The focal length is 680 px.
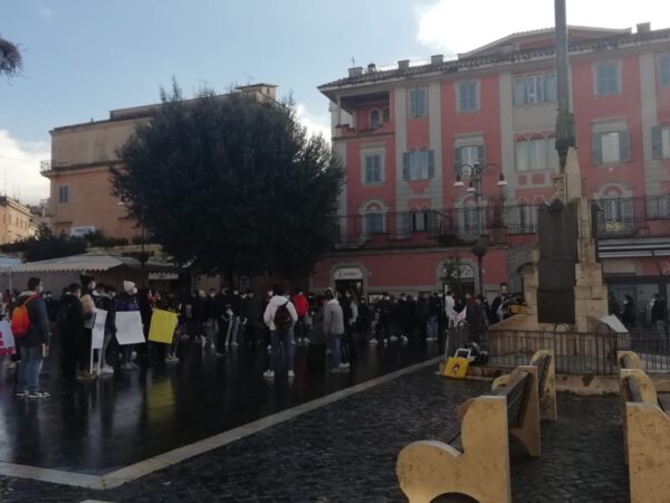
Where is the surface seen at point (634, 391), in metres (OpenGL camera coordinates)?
(2.47, -1.16, -5.71)

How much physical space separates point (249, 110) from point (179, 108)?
10.4 feet

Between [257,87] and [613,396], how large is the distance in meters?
39.3

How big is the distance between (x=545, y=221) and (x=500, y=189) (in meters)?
22.2

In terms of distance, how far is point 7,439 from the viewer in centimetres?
754

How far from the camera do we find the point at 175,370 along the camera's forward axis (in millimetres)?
14197

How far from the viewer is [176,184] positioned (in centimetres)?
2911

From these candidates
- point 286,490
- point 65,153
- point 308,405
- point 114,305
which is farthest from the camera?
point 65,153

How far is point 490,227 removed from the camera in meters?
34.8

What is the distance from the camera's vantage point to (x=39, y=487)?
224 inches

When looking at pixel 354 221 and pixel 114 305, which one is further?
pixel 354 221

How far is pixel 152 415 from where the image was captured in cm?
898

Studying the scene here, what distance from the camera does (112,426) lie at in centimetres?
821

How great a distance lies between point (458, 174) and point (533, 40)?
11.0 meters

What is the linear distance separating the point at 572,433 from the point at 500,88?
31244 mm

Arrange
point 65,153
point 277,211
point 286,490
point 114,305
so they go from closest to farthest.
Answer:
point 286,490, point 114,305, point 277,211, point 65,153

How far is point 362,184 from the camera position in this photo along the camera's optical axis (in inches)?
1535

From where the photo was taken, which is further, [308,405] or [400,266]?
[400,266]

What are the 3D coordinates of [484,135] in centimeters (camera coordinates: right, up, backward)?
(801, 622, -3692)

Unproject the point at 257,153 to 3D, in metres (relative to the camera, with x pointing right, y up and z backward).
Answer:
(-3.43, 4.31, -29.95)

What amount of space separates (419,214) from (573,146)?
23.4 m

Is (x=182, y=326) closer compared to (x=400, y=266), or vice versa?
(x=182, y=326)

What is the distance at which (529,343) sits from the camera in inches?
509
